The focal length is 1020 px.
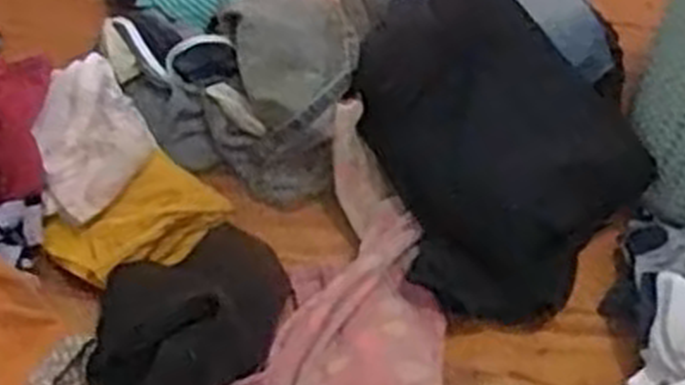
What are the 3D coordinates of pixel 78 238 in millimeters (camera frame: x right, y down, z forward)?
(-252, 43, 966)

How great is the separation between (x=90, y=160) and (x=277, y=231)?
20.1 centimetres

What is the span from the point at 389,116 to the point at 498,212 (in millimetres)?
146

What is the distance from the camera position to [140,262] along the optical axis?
0.96 m

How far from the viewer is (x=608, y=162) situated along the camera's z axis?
1025 millimetres

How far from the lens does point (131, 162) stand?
97.3 centimetres

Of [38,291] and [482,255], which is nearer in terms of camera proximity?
[38,291]

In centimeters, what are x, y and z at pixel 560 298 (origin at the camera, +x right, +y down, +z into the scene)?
(21.4, 10.4, 102.1)

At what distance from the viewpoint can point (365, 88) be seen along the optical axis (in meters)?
1.05

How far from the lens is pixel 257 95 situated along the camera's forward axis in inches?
39.58

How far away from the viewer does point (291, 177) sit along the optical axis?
1064mm

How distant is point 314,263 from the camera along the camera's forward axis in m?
1.03

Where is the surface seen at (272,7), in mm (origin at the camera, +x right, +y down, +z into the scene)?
(-70, -185, 1028)

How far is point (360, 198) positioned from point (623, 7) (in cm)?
52.1

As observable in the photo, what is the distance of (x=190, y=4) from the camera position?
1181mm

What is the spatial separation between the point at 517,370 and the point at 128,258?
1.262 feet

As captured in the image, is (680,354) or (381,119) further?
(381,119)

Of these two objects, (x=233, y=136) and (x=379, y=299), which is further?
(x=233, y=136)

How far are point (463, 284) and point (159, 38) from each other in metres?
0.45

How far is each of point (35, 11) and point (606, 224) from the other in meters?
0.72

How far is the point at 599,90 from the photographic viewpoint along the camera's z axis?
105.8 cm
